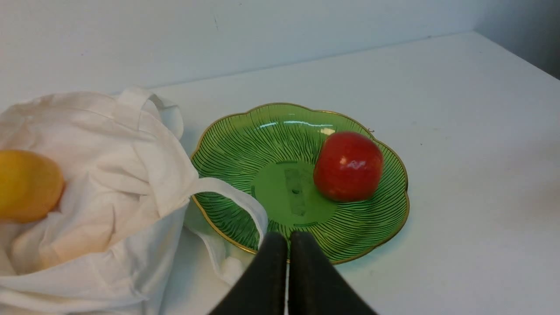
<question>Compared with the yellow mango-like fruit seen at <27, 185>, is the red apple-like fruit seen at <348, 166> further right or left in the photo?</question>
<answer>Right.</answer>
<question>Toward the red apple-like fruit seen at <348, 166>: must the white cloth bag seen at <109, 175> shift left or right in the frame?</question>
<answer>Right.</answer>
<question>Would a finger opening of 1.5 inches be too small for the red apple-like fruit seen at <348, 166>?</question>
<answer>Yes.</answer>
